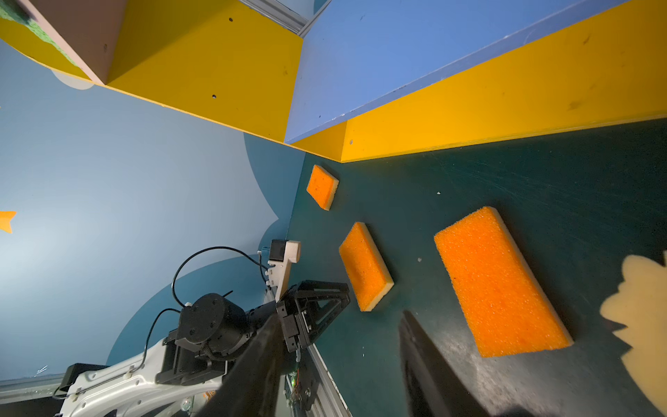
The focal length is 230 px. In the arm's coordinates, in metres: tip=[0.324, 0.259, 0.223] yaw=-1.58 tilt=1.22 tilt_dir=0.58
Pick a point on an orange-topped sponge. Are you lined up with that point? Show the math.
Orange-topped sponge: pixel (512, 320)
Where the gripper would land if lowered straight down: (529, 313)
Error right in the picture ≈ -0.014 m
Error up in the picture ≈ -0.005 m
Picture right, in the arm's axes = (cos(yaw), sin(yaw)) = (cos(-1.58), sin(-1.58)) = (-0.009, -1.000)
Picture up, in the arm's axes = (-sin(yaw), cos(yaw)) = (1.000, -0.009)
Move = error right · picture right + error up · picture up = -0.014 · (-0.009, -1.000) + (-0.005) · (1.000, -0.009) = (-0.005, 0.014) m
Target = tip + move = (0.324, 0.259) + (-0.005, 0.014) = (0.319, 0.273) m
Length of the move = √((-0.005)² + 0.014²) = 0.015 m
Lined up (within 0.02 m)? 0.015 < 0.02, so yes
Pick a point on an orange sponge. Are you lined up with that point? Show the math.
Orange sponge: pixel (367, 270)
Where the gripper would land if lowered straight down: (529, 313)
Error right in the picture ≈ -0.195 m
Error up in the picture ≈ 0.053 m
Picture right, in the arm's axes = (cos(yaw), sin(yaw)) = (cos(-1.58), sin(-1.58)) = (-0.009, -1.000)
Picture up, in the arm's axes = (-sin(yaw), cos(yaw)) = (1.000, -0.009)
Move = error right · picture right + error up · picture up = -0.195 · (-0.009, -1.000) + 0.053 · (1.000, -0.009) = (0.055, 0.195) m
Target = tip + move = (0.324, 0.259) + (0.055, 0.195) = (0.379, 0.454) m
Length of the move = √(0.055² + 0.195²) = 0.203 m
Lined up (within 0.02 m)? 0.203 ≥ 0.02, so no
